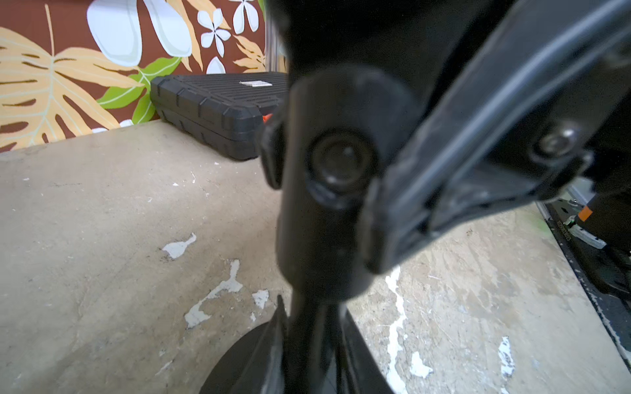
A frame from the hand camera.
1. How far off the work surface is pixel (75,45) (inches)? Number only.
4.6
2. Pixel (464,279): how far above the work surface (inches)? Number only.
0.0
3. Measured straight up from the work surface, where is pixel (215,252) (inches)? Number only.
0.0
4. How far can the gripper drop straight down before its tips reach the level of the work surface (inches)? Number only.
3.2
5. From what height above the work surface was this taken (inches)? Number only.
6.9
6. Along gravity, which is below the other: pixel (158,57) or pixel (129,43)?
pixel (158,57)
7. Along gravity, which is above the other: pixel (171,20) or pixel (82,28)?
pixel (171,20)
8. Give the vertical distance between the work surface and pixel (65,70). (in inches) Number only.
3.3
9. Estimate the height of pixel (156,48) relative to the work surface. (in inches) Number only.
4.6
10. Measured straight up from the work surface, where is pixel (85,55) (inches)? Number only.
4.1
